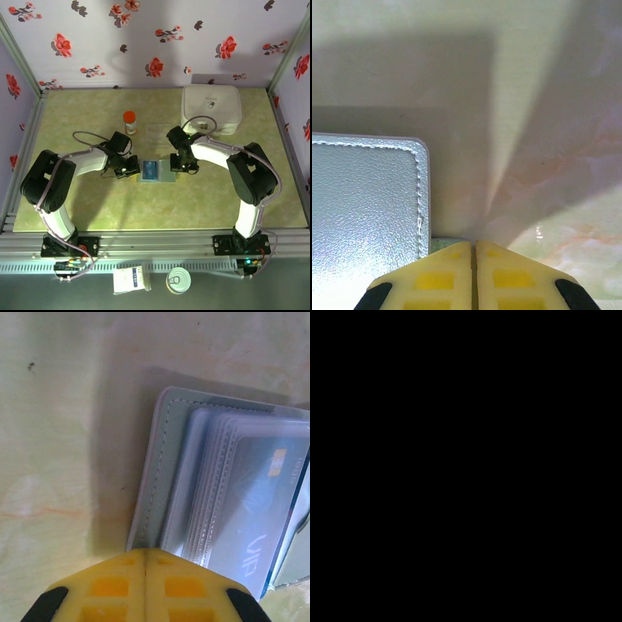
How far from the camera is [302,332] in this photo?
10.5 centimetres

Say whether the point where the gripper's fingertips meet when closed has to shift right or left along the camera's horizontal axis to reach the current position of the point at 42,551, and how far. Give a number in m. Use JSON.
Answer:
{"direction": "left", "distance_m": 0.030}

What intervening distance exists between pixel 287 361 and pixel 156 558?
0.308ft

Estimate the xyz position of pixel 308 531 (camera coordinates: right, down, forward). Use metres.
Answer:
(0.089, 0.038, 0.151)

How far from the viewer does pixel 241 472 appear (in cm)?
9.1

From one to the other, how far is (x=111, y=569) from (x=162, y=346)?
0.067 meters

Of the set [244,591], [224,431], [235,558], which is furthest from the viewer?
[235,558]

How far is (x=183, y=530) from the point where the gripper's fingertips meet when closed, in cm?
1.5

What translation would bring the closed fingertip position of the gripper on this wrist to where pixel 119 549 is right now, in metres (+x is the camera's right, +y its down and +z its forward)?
(-0.009, 0.000, -0.005)

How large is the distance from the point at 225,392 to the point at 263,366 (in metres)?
0.021

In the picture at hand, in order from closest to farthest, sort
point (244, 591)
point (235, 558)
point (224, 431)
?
point (244, 591) → point (224, 431) → point (235, 558)

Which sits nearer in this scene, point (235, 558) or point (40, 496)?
point (40, 496)

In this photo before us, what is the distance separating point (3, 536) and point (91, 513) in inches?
0.98

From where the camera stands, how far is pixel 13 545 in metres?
0.069

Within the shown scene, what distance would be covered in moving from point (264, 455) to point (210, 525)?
3.3 cm

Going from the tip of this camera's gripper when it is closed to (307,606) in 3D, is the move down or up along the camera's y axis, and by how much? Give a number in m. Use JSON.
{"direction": "down", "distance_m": 0.091}

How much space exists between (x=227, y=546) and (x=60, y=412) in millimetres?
79

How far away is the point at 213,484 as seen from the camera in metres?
0.089

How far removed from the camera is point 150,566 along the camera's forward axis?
0.247 ft

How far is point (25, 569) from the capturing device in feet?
0.241

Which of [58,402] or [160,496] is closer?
[58,402]

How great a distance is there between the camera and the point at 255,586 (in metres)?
0.124

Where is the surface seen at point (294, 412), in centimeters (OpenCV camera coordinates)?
(6.4, -2.5, 11.9)

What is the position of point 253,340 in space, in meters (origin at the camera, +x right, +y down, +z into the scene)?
(0.036, -0.046, 0.092)

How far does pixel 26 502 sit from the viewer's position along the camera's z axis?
0.221ft

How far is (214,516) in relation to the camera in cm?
9.2
